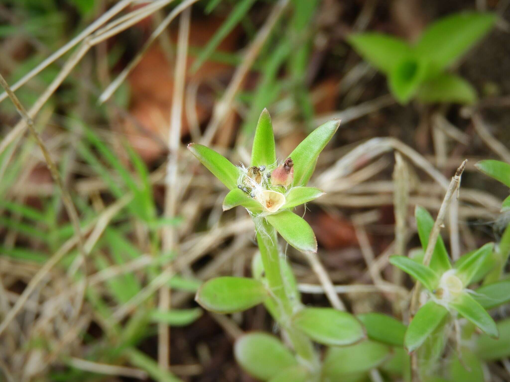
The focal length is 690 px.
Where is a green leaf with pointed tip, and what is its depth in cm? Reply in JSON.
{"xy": [453, 37], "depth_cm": 15.3}
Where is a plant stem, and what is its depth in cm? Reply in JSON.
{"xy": [281, 294], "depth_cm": 11.7}
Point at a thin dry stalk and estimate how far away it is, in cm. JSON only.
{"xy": [173, 177], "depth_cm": 16.2}
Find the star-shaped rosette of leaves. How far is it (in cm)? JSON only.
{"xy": [268, 191], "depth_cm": 10.4}
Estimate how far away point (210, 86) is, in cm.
18.4
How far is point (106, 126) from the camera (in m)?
0.18
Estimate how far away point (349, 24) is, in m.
0.17
